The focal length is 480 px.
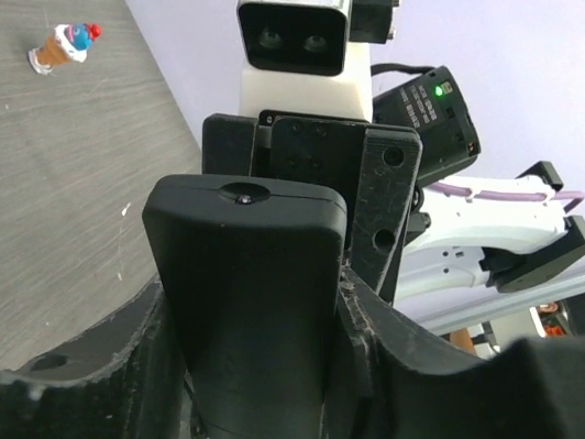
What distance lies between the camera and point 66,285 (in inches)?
16.37

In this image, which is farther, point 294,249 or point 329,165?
point 329,165

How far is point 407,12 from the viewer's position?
0.722 meters

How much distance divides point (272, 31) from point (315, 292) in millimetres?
118

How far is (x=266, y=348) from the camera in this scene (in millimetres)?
105

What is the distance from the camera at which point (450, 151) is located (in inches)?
10.53

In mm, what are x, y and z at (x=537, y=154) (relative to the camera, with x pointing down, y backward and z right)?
(-103, -762, 386)

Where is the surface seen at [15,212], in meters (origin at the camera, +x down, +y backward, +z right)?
(-0.006, -0.391, -0.236)

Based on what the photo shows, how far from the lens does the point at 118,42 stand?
671mm

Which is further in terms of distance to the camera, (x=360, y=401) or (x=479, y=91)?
(x=479, y=91)

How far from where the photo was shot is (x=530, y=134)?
29.69 inches

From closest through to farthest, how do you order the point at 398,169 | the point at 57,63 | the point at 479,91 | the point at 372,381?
1. the point at 372,381
2. the point at 398,169
3. the point at 57,63
4. the point at 479,91

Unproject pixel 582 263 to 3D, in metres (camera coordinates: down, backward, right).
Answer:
(0.073, -0.809, 0.483)

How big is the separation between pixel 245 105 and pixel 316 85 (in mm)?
32

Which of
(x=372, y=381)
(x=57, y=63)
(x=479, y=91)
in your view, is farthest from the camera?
(x=479, y=91)

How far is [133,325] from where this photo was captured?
0.295ft

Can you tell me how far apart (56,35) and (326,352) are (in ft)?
1.564

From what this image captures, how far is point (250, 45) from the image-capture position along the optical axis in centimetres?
18.5

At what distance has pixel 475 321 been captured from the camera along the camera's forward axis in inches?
33.82

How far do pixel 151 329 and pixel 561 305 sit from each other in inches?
41.11

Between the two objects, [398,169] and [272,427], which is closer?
[272,427]

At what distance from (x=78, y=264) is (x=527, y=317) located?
84.9 cm

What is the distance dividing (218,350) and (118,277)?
1.354 feet
